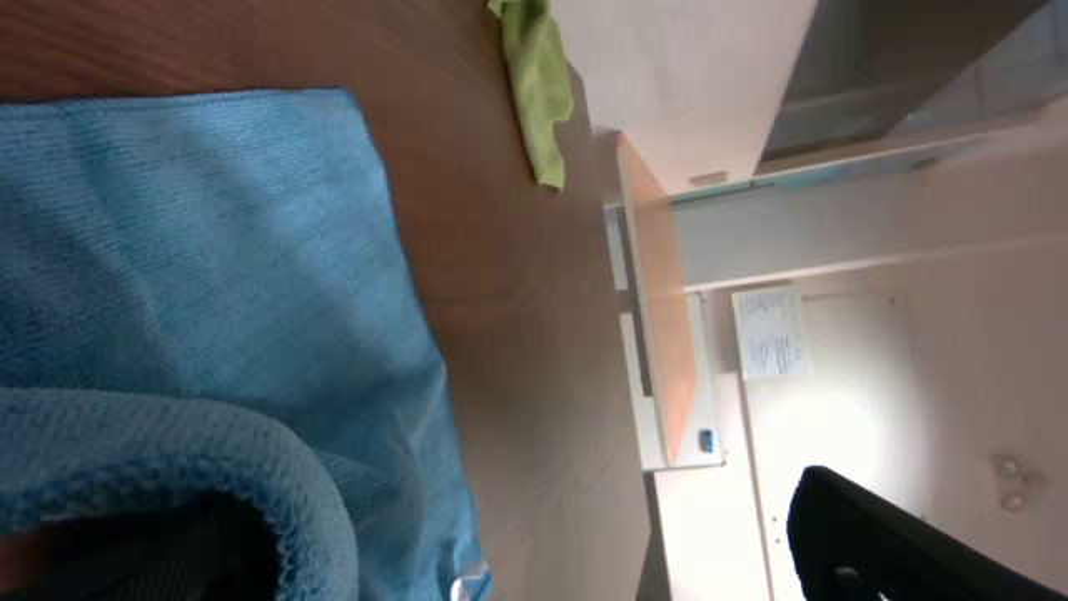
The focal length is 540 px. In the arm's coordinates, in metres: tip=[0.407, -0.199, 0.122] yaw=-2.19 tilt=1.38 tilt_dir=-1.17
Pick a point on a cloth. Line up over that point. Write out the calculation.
Cloth: at (221, 359)
Spot straight below the gripper: (35, 523)
Offset right in the image: about 0.030 m
Offset up in the image: about 0.057 m
Image right, in the arm's axes = (cos(yaw), sin(yaw)) = (cos(-2.19), sin(-2.19)) = (-0.580, -0.814)
Image up, in the arm's axes = (-sin(yaw), cos(yaw)) = (0.814, -0.580)
Move = offset right * image right + offset up * image up = 0.030 * (-0.580, -0.814) + 0.057 * (0.814, -0.580) = (0.029, -0.057) m
Target = tip + move = (0.407, -0.199) + (0.029, -0.057) = (0.436, -0.256) m
Length of the move = sqrt(0.029^2 + (-0.057)^2) = 0.064 m
Lined up before moving (within 0.02 m)? 0.064 >= 0.02, so no
